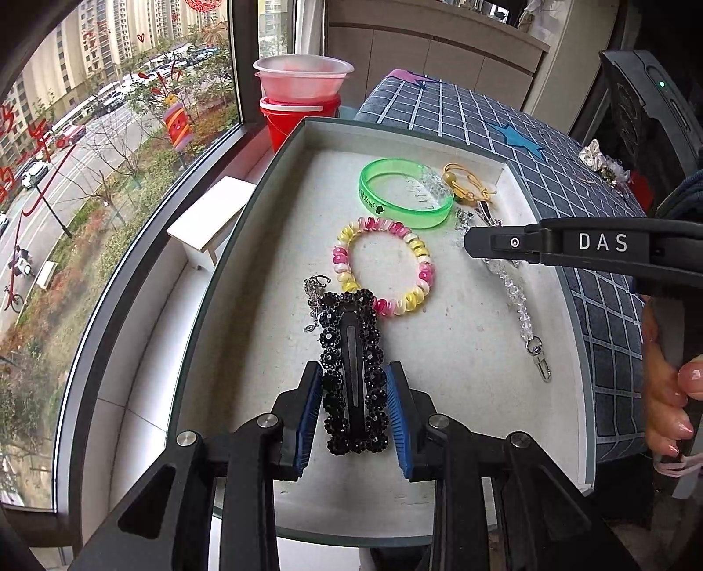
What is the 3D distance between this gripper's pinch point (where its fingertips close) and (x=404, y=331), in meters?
0.036

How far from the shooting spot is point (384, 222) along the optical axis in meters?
0.177

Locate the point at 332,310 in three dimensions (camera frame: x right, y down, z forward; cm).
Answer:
(-1.1, 0.5, 13.6)

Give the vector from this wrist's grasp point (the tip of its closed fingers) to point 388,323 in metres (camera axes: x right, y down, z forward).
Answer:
(0.018, -0.022, 0.017)

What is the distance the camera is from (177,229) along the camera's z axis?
634 millimetres

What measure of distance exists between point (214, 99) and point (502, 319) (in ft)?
3.755

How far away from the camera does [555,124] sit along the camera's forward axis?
35.55 inches

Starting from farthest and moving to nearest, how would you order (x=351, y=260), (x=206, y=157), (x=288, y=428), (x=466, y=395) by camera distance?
(x=206, y=157) > (x=351, y=260) > (x=466, y=395) > (x=288, y=428)

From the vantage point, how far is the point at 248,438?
66 mm

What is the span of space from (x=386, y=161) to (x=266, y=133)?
1186mm

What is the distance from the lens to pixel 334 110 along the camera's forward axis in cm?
88.3

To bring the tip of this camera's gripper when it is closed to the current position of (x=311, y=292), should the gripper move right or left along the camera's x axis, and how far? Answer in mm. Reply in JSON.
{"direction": "left", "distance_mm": 23}

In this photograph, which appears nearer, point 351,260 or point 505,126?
point 351,260

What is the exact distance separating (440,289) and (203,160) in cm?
104.0

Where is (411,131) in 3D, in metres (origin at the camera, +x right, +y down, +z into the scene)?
(0.053, -0.158, 0.213)

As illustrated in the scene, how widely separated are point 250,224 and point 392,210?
0.092 metres

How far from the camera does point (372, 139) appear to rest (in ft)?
0.729

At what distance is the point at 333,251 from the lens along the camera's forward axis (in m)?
0.159

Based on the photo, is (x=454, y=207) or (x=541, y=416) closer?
(x=541, y=416)

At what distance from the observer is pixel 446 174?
213mm

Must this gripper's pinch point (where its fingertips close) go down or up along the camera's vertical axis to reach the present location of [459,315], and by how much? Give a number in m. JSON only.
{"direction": "up", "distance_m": 0.026}

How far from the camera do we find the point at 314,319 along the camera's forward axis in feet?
0.477

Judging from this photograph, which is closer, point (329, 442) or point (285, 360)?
point (329, 442)

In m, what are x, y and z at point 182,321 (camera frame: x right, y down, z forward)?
(-0.522, 0.062, 0.701)

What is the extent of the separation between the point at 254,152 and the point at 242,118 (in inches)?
7.20

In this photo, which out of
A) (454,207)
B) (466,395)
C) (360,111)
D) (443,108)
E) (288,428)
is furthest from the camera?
(443,108)

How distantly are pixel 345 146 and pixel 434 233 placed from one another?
5.04 inches
